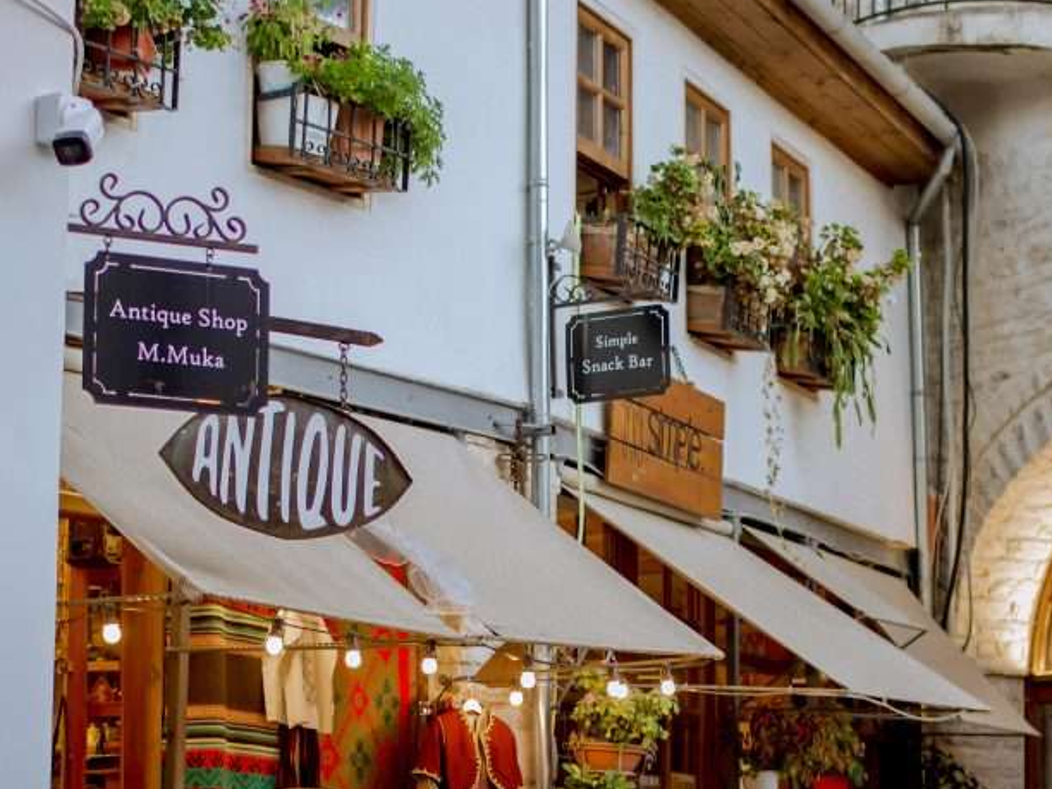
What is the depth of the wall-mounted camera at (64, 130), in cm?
541.0
